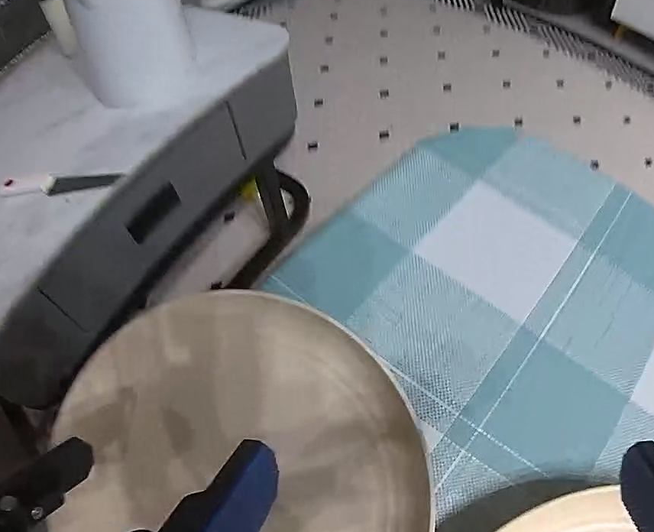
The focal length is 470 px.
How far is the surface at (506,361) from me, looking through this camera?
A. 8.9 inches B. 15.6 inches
A
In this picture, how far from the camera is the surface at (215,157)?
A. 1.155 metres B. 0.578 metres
B
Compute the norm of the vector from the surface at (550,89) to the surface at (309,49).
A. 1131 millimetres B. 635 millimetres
B
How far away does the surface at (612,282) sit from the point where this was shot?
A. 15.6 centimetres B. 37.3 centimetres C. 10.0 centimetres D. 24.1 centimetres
D
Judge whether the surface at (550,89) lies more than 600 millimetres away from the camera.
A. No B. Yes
B
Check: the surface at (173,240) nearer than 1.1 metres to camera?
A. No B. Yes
B
